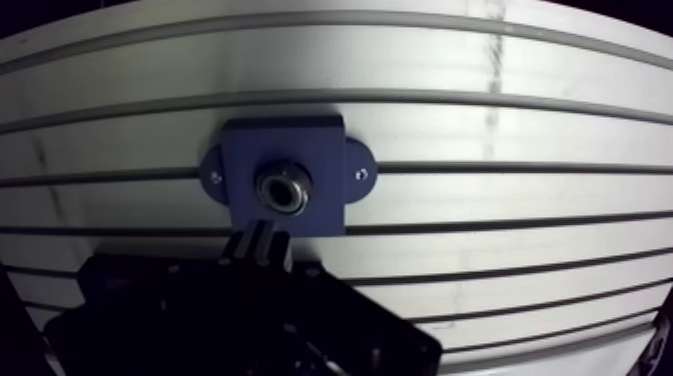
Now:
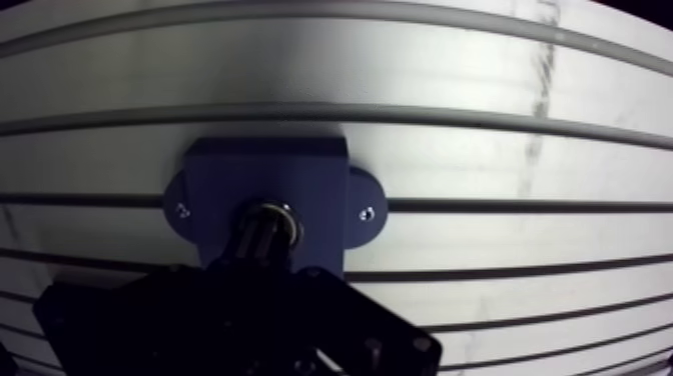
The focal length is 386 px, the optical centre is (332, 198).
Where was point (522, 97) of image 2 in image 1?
[478, 78]
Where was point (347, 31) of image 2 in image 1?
[335, 34]
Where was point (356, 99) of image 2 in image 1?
[348, 85]
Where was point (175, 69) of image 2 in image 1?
[210, 66]
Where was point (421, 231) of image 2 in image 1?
[405, 189]
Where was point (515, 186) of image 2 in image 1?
[480, 150]
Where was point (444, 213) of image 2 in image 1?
[423, 173]
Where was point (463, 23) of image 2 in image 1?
[427, 24]
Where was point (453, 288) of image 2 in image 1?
[437, 240]
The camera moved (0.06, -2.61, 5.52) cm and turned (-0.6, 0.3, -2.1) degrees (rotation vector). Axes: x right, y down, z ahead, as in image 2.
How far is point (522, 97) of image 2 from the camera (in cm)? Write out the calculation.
In image 1: (478, 78)
Lens distortion: too large to triangulate
Depth by eye ~ 17.5 cm
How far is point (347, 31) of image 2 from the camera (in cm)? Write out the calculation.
In image 1: (335, 34)
Lens distortion: too large to triangulate
Depth by eye ~ 16.1 cm
